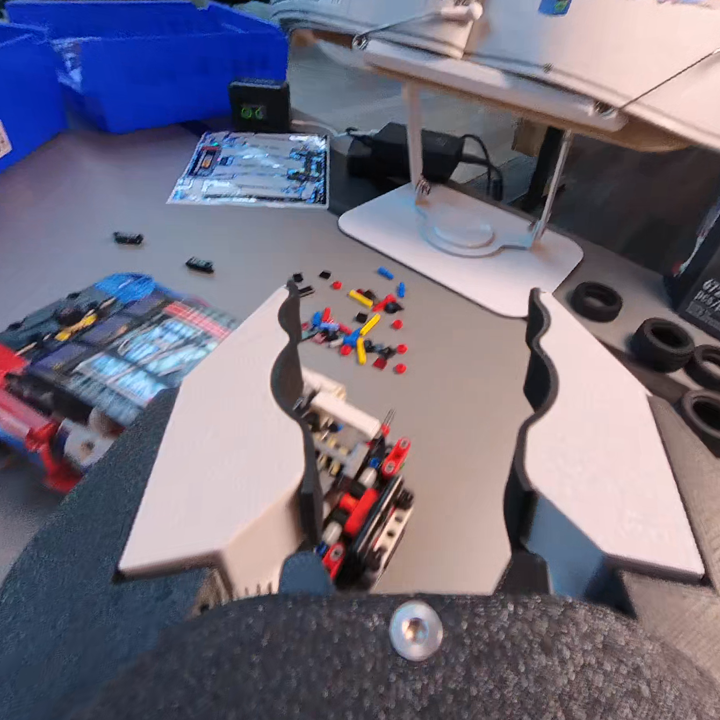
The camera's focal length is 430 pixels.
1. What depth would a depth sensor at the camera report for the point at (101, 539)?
2.8 inches
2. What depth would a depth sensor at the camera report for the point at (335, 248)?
16.5 inches
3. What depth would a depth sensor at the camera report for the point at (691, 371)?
12.1 inches
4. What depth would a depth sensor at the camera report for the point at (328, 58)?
140.0 inches
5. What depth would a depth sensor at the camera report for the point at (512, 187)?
81.0 inches
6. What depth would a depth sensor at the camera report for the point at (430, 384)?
12.0 inches
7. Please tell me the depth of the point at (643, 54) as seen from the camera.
9.1 inches
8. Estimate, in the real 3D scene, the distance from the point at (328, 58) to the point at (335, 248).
157.1 inches
